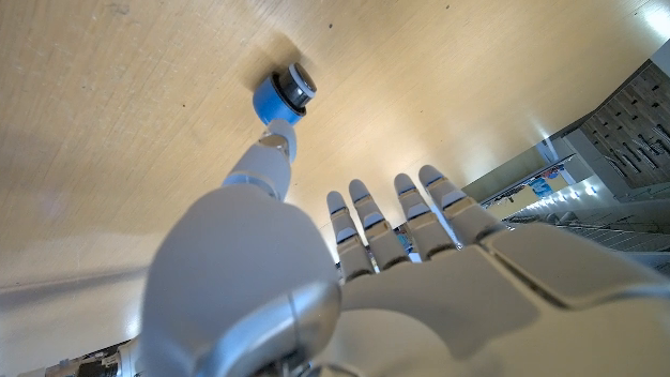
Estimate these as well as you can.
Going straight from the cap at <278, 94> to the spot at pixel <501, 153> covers 1.030 m.
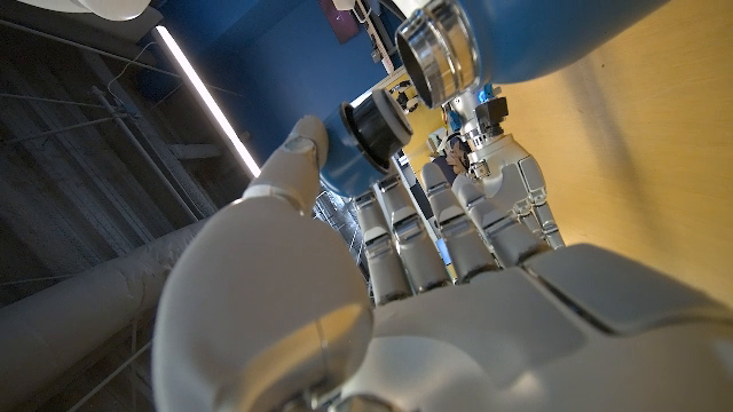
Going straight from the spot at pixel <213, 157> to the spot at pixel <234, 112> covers 0.676 m.
